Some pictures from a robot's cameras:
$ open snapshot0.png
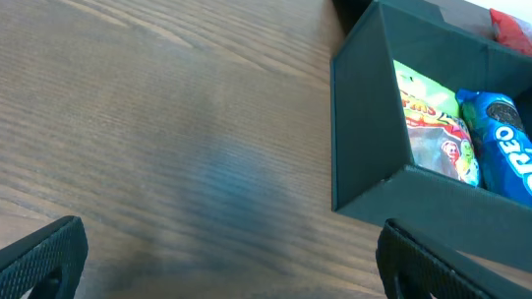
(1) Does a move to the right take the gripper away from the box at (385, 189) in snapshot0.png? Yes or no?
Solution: No.
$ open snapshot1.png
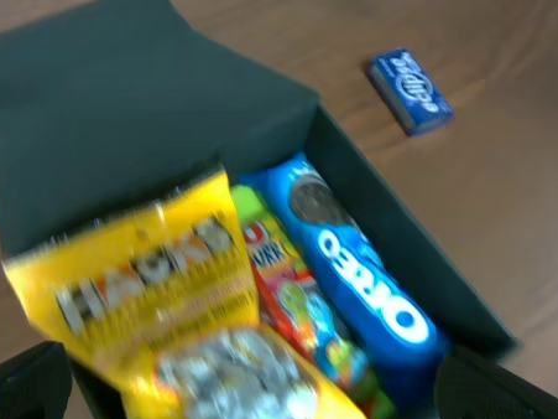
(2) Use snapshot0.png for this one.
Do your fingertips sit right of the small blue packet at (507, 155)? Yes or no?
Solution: No.
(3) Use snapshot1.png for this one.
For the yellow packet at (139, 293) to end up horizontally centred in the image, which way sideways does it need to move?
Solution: Right.
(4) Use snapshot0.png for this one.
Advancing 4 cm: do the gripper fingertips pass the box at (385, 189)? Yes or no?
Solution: No.
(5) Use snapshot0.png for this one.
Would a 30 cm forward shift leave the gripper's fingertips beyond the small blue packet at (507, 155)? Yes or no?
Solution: Yes.
